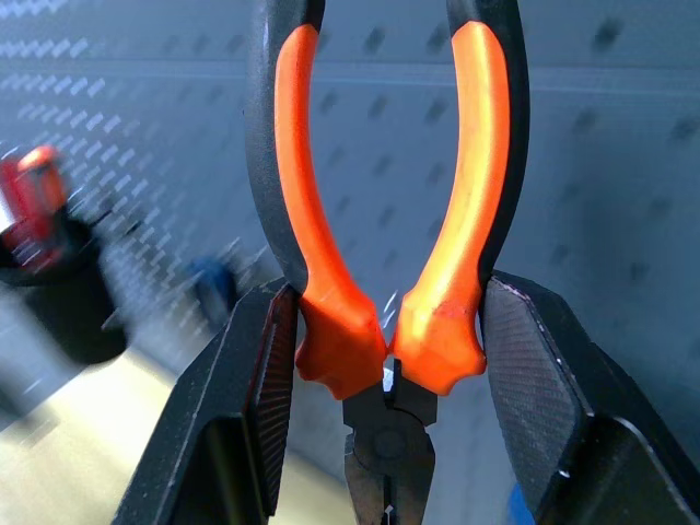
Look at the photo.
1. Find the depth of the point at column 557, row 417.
about 6.3cm
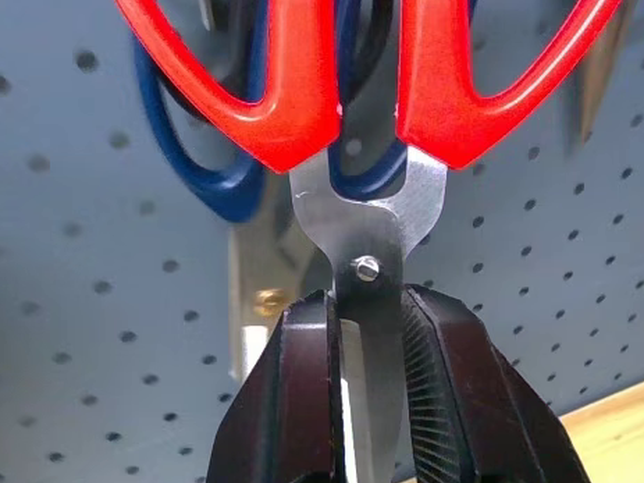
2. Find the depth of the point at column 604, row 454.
about 29.7cm
